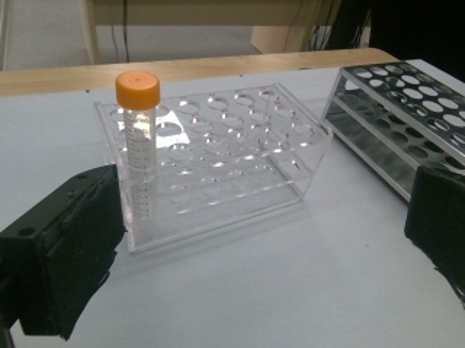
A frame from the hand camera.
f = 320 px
Find the depth of the orange cap. Round it.
6 in.

